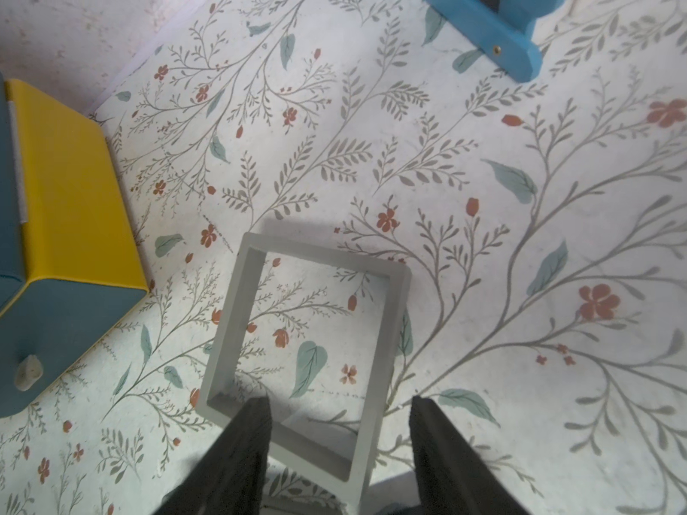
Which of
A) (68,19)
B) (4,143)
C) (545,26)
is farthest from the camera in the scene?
(68,19)

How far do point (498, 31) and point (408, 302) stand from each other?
146mm

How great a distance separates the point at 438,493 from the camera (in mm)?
77

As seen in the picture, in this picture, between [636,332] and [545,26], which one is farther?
[545,26]

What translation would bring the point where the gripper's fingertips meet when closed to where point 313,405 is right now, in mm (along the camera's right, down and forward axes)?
(-17, 33, 77)

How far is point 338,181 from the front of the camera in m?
0.195

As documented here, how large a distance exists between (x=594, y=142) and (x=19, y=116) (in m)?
0.392

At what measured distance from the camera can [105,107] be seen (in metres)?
0.320

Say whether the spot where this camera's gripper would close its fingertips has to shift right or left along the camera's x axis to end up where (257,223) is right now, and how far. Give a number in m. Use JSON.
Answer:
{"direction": "left", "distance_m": 0.063}

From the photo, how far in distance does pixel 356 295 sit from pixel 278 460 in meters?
0.095

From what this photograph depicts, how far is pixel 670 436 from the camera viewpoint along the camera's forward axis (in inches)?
4.70

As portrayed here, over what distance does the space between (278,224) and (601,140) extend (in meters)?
0.189

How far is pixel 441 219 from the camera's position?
0.548 ft

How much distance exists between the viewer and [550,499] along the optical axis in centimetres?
12.9

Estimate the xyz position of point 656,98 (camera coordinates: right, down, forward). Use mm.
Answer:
(152, -72, 141)

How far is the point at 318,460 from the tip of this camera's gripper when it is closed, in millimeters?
81

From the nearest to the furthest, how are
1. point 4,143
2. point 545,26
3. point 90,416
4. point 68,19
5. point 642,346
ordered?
point 642,346
point 545,26
point 4,143
point 90,416
point 68,19

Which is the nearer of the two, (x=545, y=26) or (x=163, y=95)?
(x=545, y=26)

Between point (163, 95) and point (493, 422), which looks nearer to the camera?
point (493, 422)

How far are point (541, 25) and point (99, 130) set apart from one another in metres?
0.392

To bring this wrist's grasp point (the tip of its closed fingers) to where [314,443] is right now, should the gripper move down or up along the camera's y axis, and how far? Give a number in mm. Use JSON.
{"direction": "down", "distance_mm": 51}

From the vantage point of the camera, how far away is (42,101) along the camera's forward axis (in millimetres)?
248

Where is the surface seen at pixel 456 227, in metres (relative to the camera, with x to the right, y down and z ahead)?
(0.064, -0.016, 0.163)

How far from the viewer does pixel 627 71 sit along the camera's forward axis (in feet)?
0.484

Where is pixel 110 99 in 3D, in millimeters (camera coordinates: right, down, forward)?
(-265, -168, 320)

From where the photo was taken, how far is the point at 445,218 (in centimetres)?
16.6

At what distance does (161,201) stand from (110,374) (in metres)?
0.143
